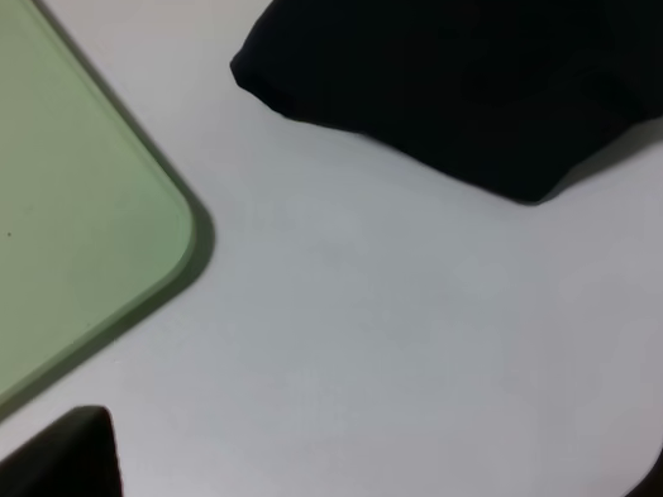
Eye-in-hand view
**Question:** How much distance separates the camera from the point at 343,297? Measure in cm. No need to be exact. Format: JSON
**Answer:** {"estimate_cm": 38}

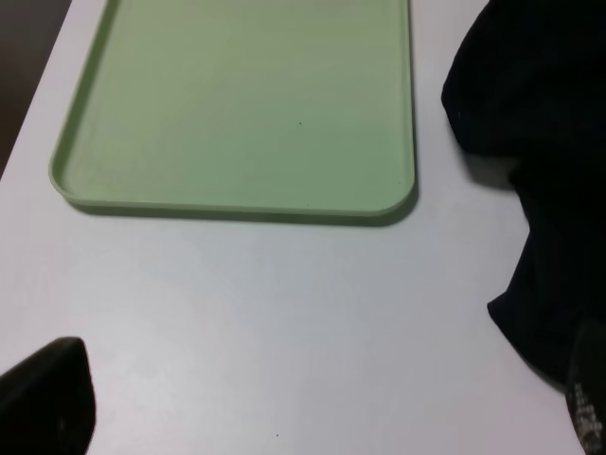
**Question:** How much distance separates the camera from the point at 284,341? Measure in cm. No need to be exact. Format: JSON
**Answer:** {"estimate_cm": 36}

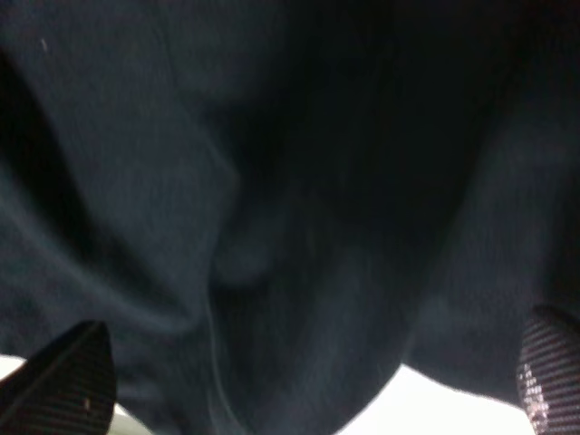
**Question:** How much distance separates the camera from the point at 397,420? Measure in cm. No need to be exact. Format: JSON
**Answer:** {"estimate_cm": 20}

